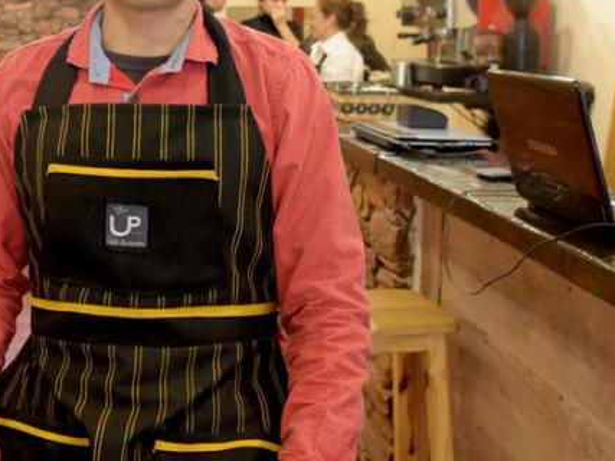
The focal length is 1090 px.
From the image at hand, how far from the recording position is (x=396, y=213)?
2.83m

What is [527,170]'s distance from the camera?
1.83 metres

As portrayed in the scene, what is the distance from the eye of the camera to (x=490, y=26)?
19.5 feet

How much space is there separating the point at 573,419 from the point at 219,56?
0.91m

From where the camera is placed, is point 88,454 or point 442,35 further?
point 442,35

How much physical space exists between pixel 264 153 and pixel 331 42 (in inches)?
174

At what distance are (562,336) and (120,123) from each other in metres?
0.94

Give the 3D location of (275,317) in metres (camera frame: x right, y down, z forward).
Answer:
(-0.04, 0.12, 1.48)

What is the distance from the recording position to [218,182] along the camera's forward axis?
4.57ft

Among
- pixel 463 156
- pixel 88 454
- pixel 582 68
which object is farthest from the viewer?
pixel 582 68

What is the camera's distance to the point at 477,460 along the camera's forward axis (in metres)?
2.37

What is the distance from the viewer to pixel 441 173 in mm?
2332

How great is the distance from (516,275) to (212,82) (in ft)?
3.01

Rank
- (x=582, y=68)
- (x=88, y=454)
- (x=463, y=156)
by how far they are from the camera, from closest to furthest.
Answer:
(x=88, y=454), (x=463, y=156), (x=582, y=68)

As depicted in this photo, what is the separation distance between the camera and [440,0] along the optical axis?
20.7 feet

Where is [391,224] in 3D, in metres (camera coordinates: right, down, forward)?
(0.21, -0.02, 2.87)

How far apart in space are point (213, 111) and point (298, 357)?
1.11ft

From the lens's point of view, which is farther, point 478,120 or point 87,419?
point 478,120

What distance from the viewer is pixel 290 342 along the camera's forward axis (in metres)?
1.47

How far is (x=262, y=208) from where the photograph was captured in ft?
4.72

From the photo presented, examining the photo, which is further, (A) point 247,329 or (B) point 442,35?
(B) point 442,35

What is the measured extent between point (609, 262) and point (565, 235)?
141 mm

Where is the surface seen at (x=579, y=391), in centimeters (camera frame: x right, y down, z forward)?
(45, 27, 191)
